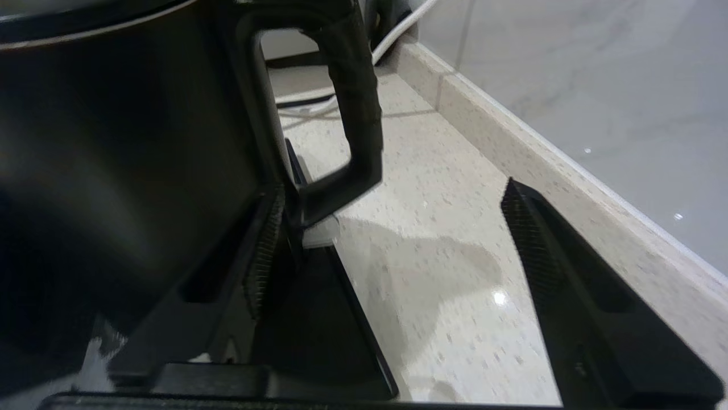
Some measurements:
Looking through the camera, the spot at pixel <436, 127> is about 0.392 m away.
Looking through the camera, the spot at pixel <691, 36> is about 0.195 m away.
Looking through the camera, the handle near <352, 103> is about 0.178 m away.
Looking through the camera, the kettle near <114, 171> is about 0.132 m away.
